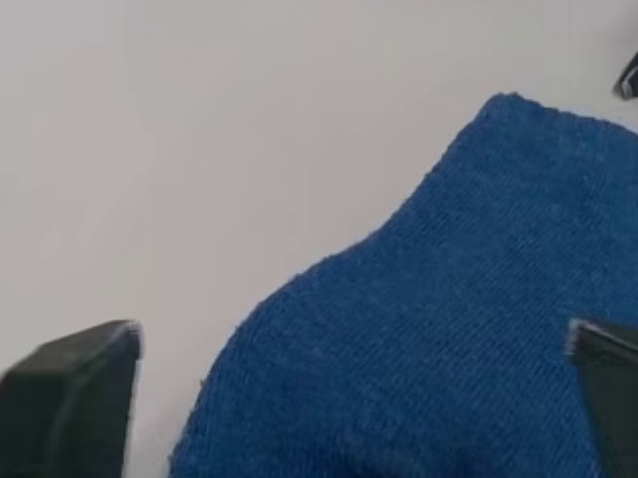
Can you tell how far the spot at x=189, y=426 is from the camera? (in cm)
Maybe 13.3cm.

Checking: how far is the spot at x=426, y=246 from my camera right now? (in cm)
Roughly 17.2cm from the viewpoint.

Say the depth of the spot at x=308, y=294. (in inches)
Around 6.2in.

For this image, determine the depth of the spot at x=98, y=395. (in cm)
Approximately 7.7cm.

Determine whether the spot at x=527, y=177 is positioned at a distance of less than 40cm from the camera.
Yes

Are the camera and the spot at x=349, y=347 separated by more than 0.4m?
No

